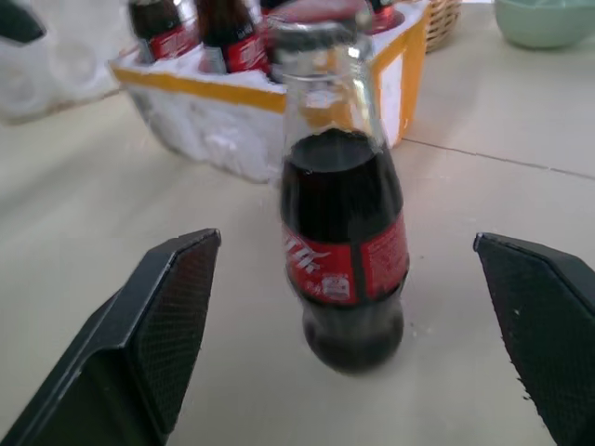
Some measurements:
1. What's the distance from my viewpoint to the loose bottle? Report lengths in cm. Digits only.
13.2
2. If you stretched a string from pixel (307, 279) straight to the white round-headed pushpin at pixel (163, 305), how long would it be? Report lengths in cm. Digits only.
not in this picture
